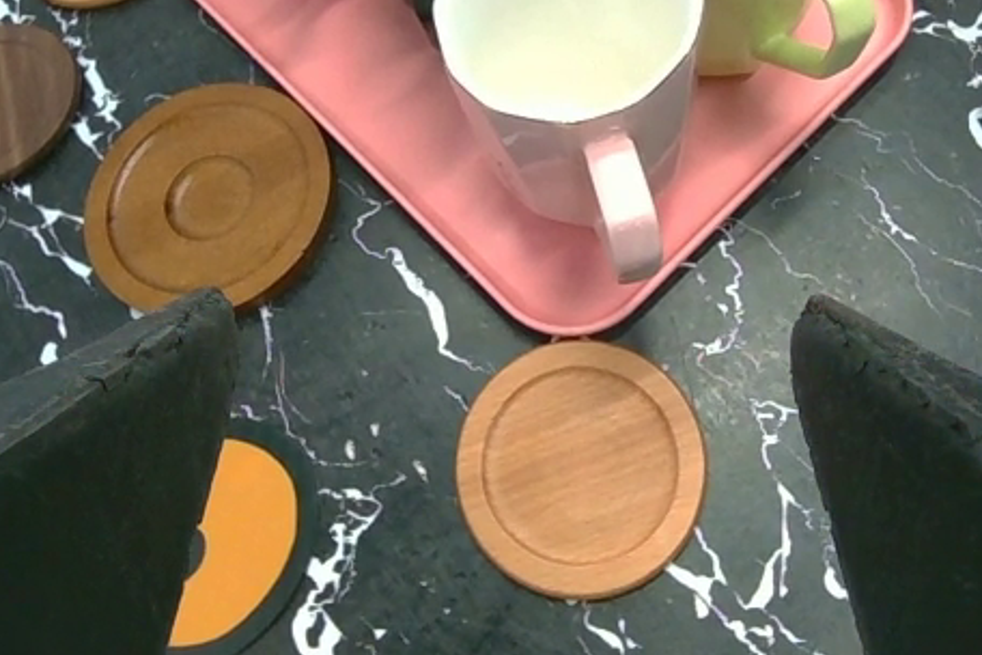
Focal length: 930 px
Q1. Is the ringed orange-brown coaster seen at <584, 453> sitting left or right of the fingertips?
A1. right

Q2. The ringed orange-brown coaster seen at <584, 453>: how far in front of the fingers, along the direction the hand points (cm)?
A2. 6.2

